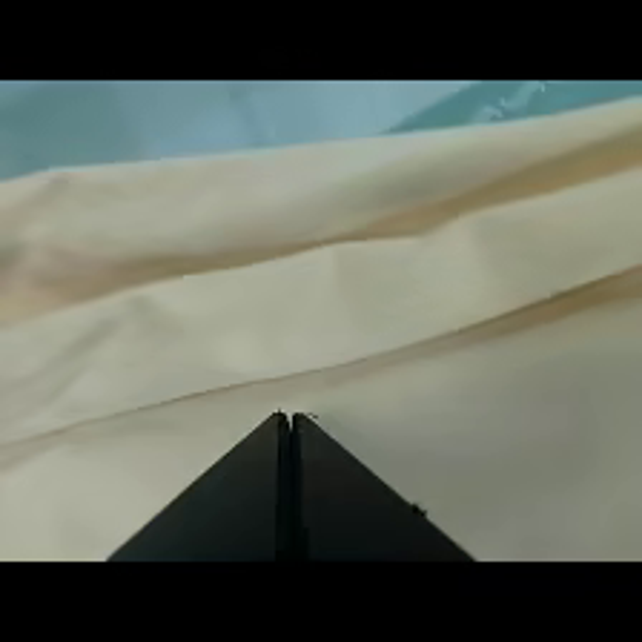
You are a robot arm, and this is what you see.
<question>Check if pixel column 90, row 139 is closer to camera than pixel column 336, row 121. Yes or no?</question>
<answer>Yes</answer>
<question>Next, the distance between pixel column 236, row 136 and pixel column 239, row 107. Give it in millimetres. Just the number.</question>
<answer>12</answer>
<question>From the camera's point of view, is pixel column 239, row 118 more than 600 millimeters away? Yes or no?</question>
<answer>No</answer>
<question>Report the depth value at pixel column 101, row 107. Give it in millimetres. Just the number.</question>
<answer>246</answer>
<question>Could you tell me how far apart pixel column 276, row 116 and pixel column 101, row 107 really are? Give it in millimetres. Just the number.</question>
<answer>72</answer>
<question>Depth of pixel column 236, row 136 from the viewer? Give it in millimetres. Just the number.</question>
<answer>272</answer>
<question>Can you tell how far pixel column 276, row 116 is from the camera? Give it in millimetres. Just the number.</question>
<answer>282</answer>
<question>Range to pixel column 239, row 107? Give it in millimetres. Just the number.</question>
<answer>273</answer>
